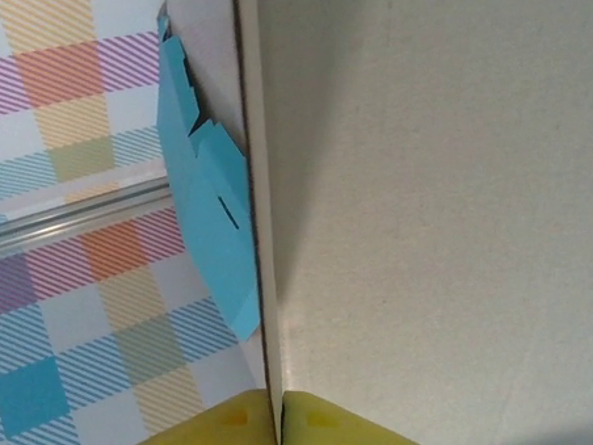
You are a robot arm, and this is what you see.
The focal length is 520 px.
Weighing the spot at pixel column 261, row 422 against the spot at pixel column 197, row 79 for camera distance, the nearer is the spot at pixel column 261, row 422.
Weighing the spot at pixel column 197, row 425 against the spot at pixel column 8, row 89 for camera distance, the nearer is the spot at pixel column 197, row 425.
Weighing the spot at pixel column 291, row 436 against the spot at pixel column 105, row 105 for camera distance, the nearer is the spot at pixel column 291, row 436.
